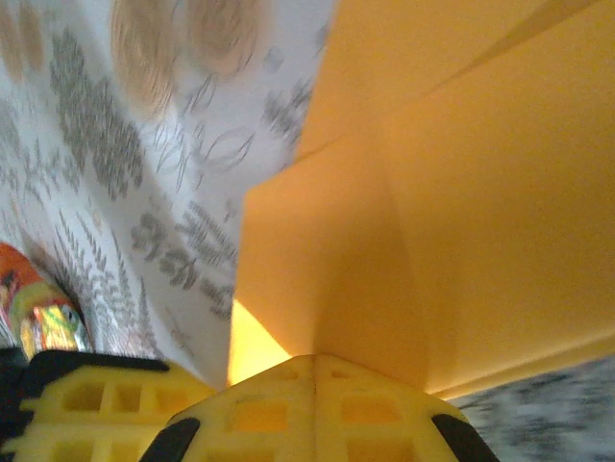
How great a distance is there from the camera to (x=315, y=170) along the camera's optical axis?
0.259ft

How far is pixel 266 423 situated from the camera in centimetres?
7.1

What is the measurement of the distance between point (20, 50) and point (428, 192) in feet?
0.743

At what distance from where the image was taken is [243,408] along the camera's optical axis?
70mm

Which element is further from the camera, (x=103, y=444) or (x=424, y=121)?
(x=103, y=444)

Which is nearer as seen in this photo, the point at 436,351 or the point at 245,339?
the point at 436,351

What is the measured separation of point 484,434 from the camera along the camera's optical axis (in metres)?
0.069

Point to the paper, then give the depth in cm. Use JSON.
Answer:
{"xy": [432, 192], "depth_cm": 6.3}

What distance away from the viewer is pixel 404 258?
2.73 inches

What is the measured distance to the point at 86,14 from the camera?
13.3cm

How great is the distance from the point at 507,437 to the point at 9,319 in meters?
0.282

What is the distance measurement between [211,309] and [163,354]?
2.20 inches

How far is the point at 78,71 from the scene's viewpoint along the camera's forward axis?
5.88 inches

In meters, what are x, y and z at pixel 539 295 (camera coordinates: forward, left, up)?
(0.056, -0.034, -0.010)

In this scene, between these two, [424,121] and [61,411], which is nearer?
[424,121]

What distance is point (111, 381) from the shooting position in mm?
112

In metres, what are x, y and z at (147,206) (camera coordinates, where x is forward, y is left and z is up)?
(0.137, 0.060, 0.009)

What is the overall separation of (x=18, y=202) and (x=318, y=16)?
0.301 m
